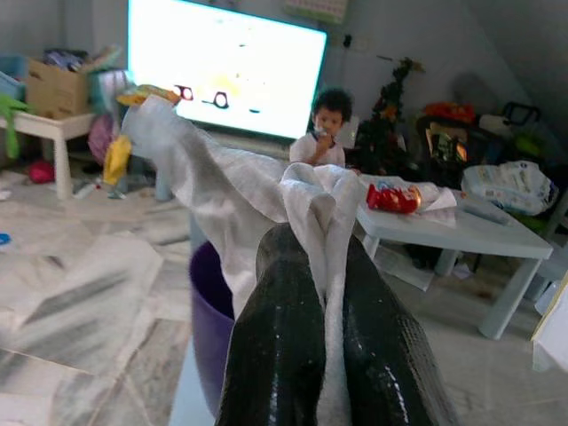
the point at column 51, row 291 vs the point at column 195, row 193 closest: The point at column 195, row 193
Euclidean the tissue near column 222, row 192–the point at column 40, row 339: 124 centimeters
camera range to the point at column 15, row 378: 95 centimeters
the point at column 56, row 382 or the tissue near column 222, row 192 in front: The tissue near column 222, row 192
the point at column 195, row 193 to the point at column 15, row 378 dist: 116 centimeters
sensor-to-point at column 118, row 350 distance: 108 centimeters
